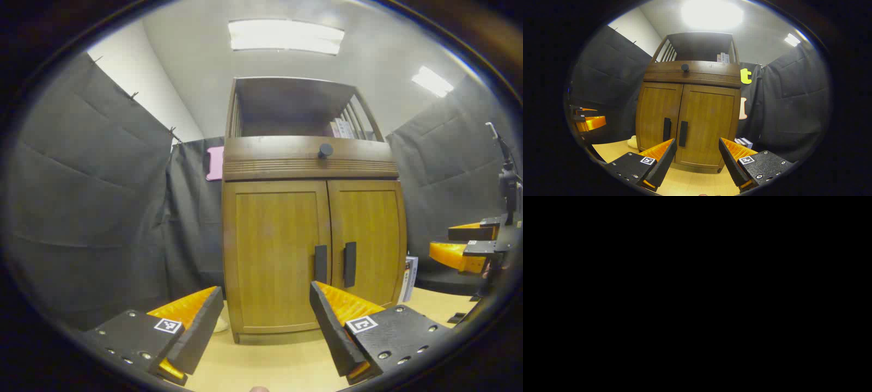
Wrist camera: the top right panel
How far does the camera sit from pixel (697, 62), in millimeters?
about 442 millimeters
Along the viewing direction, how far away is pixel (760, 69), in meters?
about 0.954 meters
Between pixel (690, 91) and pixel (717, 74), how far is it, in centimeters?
about 16.1 centimeters
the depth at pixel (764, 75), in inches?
about 33.8 inches
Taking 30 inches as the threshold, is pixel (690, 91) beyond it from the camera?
no
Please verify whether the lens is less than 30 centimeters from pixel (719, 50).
no
